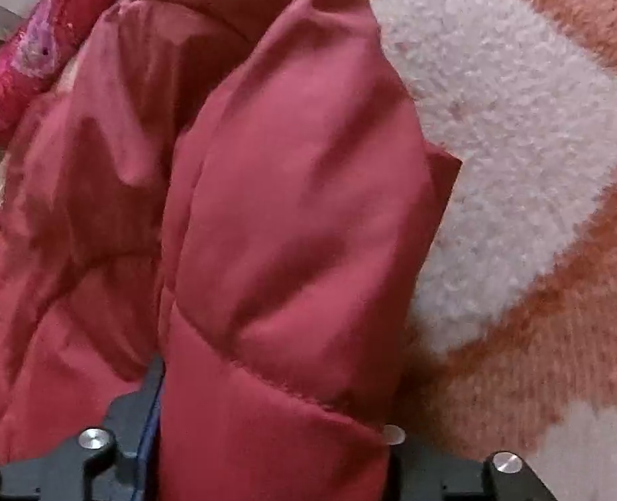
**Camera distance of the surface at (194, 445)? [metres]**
0.079 metres

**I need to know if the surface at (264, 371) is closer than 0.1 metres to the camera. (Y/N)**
Y

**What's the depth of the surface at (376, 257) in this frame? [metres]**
0.078 metres

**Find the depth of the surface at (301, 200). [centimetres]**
8.0 centimetres

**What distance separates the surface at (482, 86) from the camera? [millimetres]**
152 millimetres

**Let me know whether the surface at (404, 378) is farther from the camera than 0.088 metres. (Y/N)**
Y

